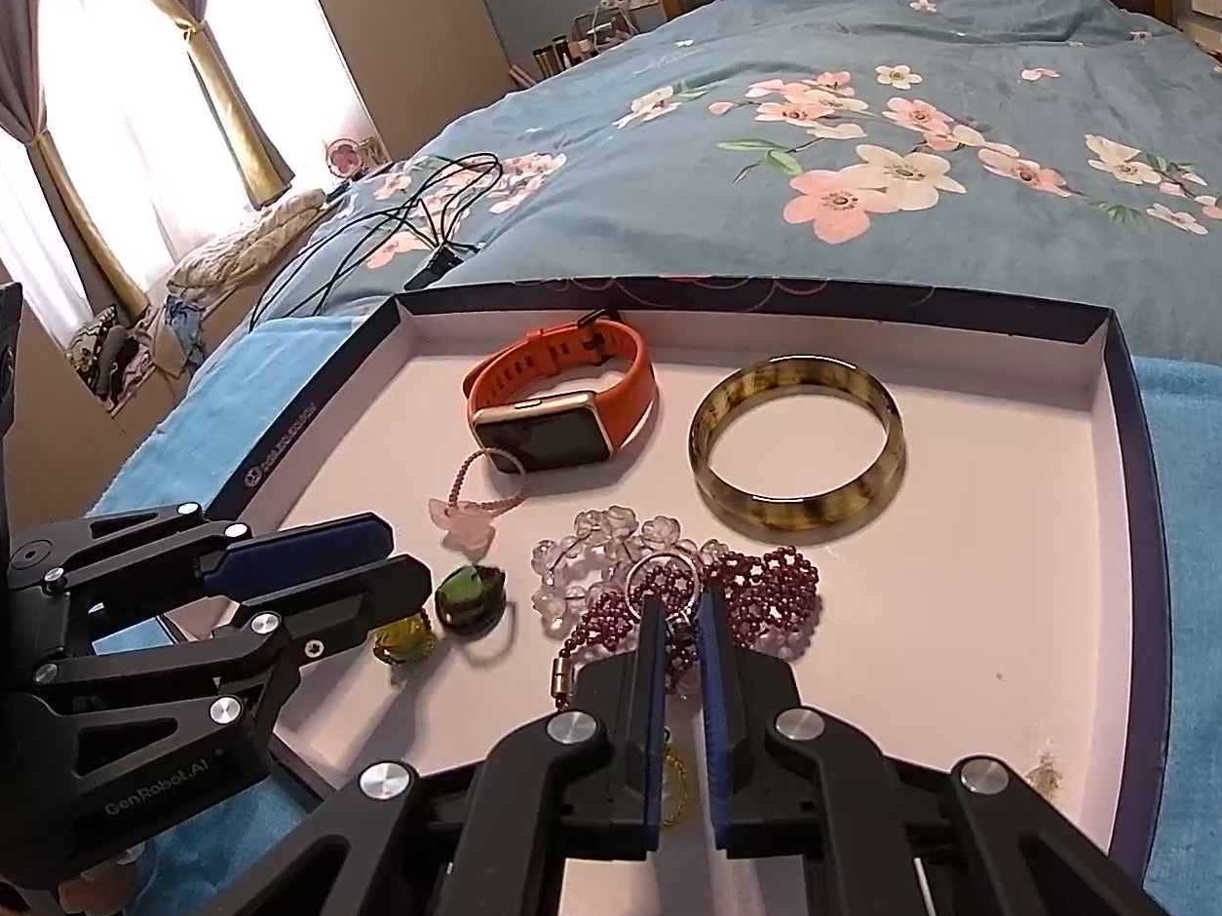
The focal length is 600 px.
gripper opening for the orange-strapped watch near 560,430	60mm
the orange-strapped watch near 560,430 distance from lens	179mm
